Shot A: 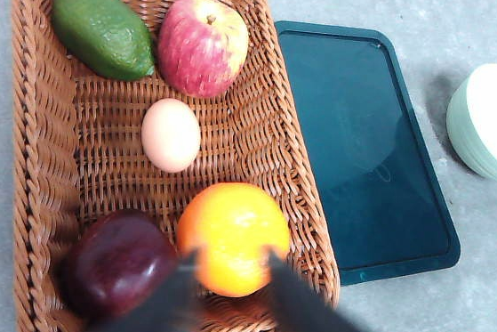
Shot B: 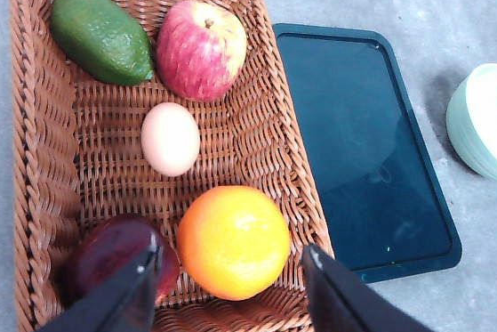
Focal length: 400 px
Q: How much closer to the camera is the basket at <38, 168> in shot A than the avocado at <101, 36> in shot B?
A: 5.2 cm
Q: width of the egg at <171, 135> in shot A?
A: 4.3 cm
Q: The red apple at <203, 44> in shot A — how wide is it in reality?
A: 6.8 cm
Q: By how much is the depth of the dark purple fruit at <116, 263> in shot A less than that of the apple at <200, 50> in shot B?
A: 6.8 cm
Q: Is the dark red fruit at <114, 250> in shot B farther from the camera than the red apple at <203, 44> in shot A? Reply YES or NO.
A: NO
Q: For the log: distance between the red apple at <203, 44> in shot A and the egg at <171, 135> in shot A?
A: 7.0 cm
